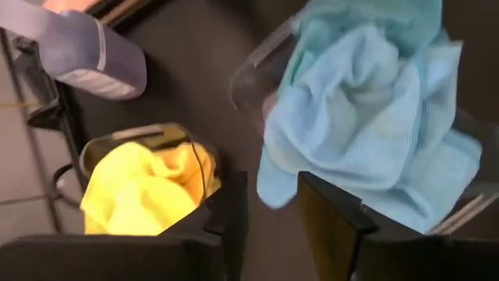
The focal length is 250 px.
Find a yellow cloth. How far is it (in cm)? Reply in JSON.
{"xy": [144, 192], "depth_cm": 29.1}
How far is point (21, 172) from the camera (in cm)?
173.0
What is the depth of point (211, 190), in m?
0.36
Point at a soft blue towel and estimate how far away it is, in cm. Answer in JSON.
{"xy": [361, 116], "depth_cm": 23.2}
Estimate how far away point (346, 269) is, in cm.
6.5
